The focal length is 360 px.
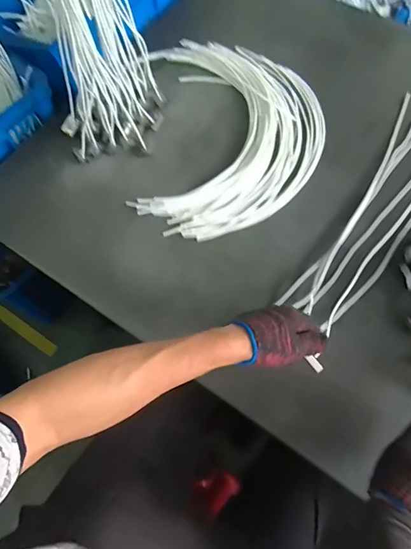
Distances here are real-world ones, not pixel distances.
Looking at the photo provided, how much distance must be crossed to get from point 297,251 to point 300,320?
214 mm

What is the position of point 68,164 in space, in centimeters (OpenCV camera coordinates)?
(-28.1, -22.5, 74.0)

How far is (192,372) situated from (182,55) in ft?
2.420

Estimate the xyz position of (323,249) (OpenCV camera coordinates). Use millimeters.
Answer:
(214, -44, 654)

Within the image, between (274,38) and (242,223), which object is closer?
(242,223)

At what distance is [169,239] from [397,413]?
18.81 inches

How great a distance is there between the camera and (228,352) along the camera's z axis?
16.25 inches

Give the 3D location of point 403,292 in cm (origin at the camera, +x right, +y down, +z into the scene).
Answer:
(35.2, 3.2, 64.2)

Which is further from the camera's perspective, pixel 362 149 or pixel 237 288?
pixel 362 149

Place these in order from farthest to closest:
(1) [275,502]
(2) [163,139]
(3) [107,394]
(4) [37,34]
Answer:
(4) [37,34], (2) [163,139], (1) [275,502], (3) [107,394]

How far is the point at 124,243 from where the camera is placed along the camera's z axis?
0.696 metres

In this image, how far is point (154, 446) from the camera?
0.702 meters

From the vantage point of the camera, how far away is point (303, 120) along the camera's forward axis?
74.6cm

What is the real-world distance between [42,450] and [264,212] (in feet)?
1.685

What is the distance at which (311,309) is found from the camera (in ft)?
2.006

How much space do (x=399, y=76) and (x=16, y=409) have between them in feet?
3.018

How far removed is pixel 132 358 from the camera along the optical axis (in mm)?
405

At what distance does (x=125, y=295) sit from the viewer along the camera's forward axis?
666mm

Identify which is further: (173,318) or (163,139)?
(163,139)

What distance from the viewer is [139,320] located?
624 mm

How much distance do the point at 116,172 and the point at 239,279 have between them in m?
0.339

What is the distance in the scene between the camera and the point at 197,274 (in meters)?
0.629

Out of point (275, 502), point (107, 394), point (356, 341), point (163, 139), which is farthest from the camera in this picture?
point (163, 139)
